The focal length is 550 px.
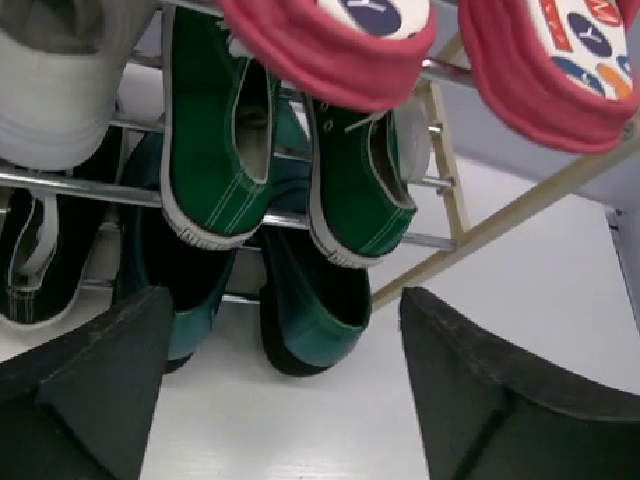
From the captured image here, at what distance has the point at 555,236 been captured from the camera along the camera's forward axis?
809 millimetres

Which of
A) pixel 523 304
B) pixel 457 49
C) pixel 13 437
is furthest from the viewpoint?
pixel 523 304

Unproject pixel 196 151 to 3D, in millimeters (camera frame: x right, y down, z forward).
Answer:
(-72, -52, 316)

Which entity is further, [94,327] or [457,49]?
[457,49]

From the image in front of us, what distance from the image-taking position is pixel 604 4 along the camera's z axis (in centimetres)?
26.4

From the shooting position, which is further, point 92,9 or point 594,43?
point 92,9

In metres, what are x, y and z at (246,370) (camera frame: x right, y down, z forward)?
(-0.070, 0.124, 0.518)

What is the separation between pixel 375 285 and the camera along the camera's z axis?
0.626 m

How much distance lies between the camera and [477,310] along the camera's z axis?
680mm

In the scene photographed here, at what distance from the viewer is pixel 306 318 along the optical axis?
0.448m

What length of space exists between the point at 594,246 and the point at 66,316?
74.2 centimetres

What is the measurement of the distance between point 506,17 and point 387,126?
0.123 meters

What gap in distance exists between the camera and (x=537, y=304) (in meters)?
0.730

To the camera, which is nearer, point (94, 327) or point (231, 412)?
point (94, 327)

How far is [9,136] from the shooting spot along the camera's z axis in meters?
0.289

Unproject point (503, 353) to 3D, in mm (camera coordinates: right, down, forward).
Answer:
(32, 20, 96)

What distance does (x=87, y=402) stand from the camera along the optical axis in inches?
3.65

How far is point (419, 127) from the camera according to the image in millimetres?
344

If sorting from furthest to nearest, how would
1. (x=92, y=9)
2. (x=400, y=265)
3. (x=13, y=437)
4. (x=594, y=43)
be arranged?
(x=400, y=265) > (x=92, y=9) > (x=594, y=43) > (x=13, y=437)

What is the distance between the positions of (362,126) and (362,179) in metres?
0.036

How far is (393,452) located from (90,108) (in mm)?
430

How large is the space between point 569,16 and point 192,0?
0.164 metres

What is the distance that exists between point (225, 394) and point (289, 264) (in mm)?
142
